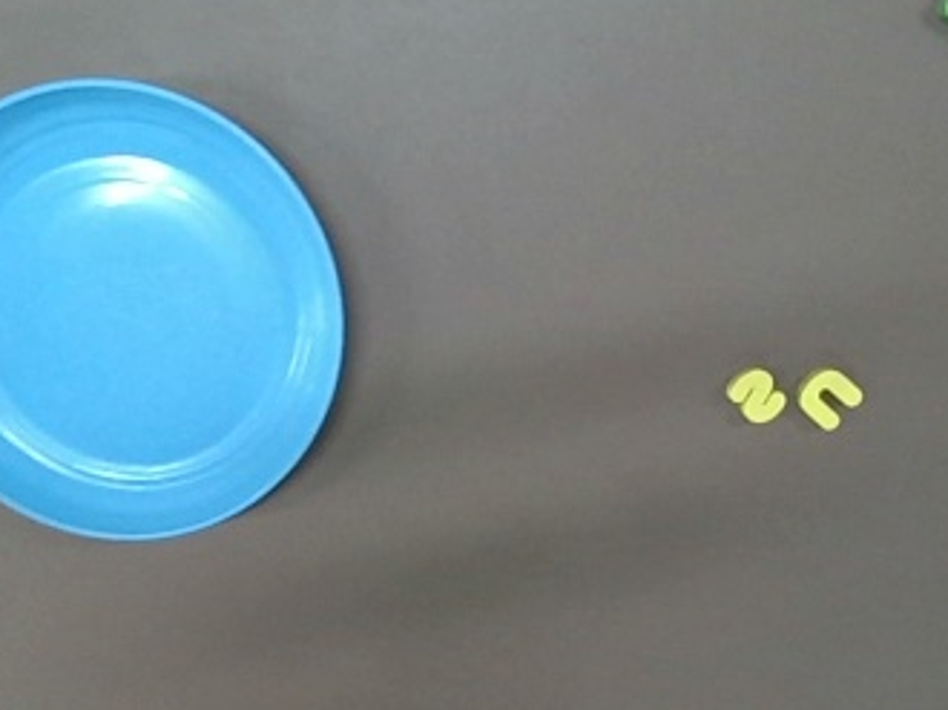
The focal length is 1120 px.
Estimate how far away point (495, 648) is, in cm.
54.2
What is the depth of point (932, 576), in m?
0.529
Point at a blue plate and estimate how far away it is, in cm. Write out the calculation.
Pixel: (113, 311)
Opposite edges: (113, 81), (113, 536)
Size in the image = 536 - 81 = 455 px
Physical size ≈ 19.5 cm
Distance = focal length · physical size / size in the image = 1120 · 19.5 / 455 = 48.0 cm
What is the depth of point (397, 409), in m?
0.509
